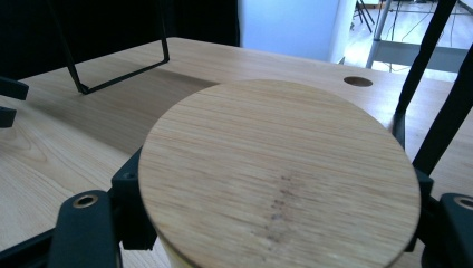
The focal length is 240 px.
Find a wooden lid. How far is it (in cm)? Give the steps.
Pixel: (280, 188)
Edge pixels: (139, 174), (413, 172)
Span in pixels = √((413 − 139)² + (174 − 172)²) = 274 px
Actual span ≈ 7.5 cm
Distance = focal length × actual span ÷ span in pixels = 240 × 7.5 ÷ 274 = 6.6 cm
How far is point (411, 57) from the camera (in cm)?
158.7
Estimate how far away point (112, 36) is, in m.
1.305
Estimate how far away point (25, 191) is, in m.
0.228
